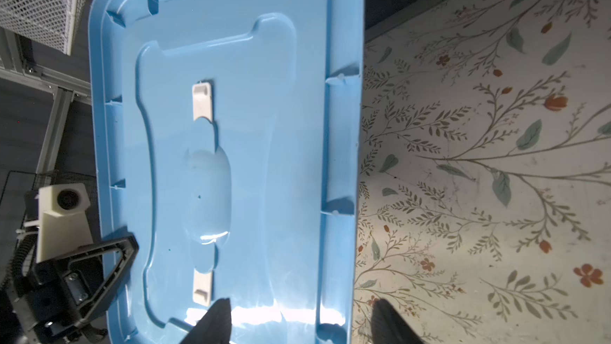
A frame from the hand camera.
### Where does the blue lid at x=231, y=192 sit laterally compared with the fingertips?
left: 4.7 cm

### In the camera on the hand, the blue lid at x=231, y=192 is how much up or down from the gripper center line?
up: 0.5 cm

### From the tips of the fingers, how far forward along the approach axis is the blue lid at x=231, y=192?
8.0 cm

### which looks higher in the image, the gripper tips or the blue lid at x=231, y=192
the blue lid at x=231, y=192

